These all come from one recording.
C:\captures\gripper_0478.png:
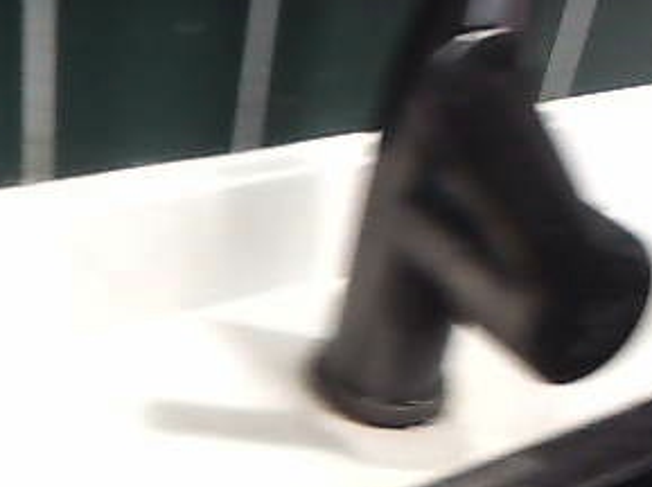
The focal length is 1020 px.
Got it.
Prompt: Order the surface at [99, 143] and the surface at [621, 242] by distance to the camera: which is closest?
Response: The surface at [621, 242].

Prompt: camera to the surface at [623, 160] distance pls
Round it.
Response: 19 inches.

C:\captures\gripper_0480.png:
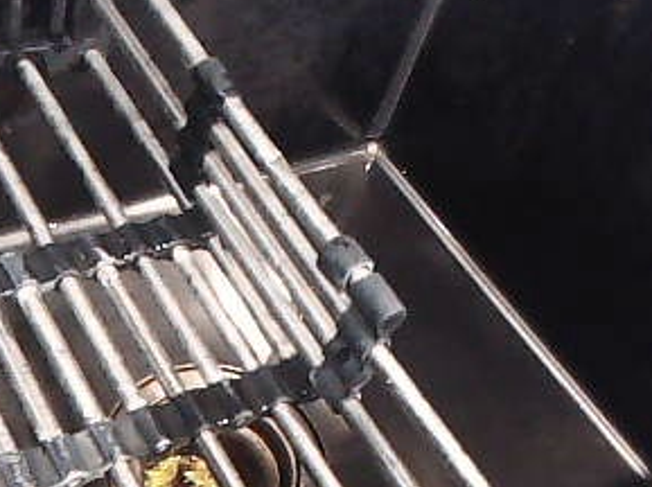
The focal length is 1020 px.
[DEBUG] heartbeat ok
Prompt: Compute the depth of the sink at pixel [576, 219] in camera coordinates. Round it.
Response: 22 inches.

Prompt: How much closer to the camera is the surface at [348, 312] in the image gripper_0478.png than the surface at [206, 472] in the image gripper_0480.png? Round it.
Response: 8 inches.

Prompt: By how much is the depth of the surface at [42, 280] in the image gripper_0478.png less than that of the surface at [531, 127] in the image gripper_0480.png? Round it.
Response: 11 inches.

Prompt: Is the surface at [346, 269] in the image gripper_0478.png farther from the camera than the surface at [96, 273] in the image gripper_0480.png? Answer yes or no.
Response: No.

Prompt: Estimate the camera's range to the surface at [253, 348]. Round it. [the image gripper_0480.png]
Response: 15 inches.

